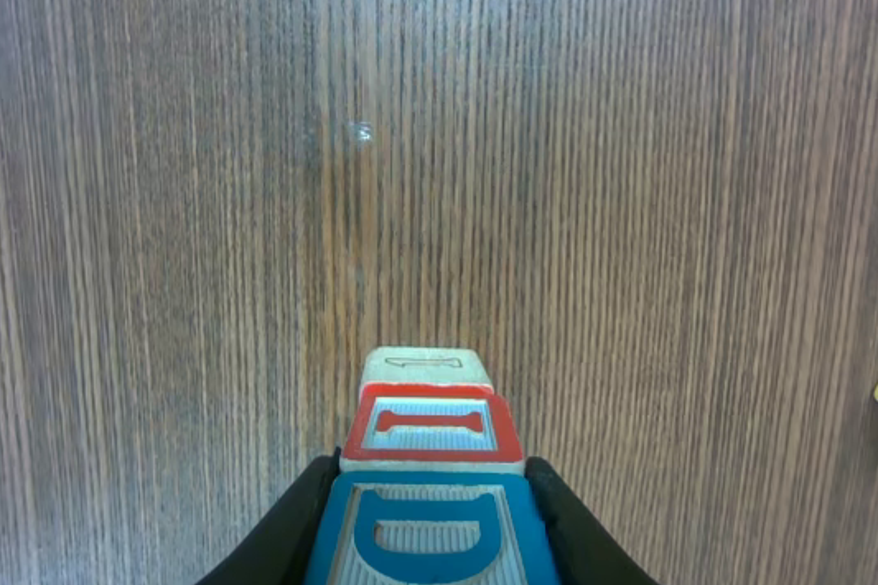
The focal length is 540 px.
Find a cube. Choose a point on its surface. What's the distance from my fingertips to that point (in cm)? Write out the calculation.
Where the fingertips would meet: pixel (433, 484), depth: about 9.5 cm
Cube: pixel (424, 528), depth: about 7.2 cm
Ahead = object depth - fingertip depth = 7.2 - 9.5 = -2.3 cm
Right of the fingertips: about -0.1 cm
Down from the fingertips: about -0.2 cm
Straight-line distance = sqrt(ahead^2 + right^2 + down^2) = sqrt((-2.3)^2 + (-0.1)^2 + (-0.2)^2) = 2.3 cm
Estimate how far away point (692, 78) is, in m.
0.140
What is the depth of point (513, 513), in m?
0.074
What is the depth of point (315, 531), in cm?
7.0
